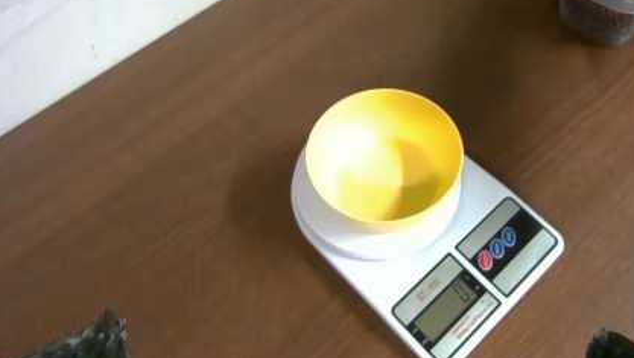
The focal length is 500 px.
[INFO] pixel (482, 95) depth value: 49.0 centimeters.
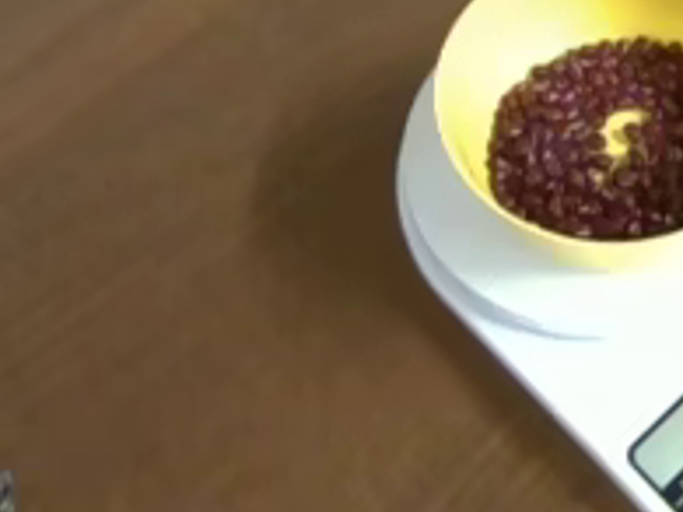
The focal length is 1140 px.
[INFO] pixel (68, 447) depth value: 45.1 centimeters.
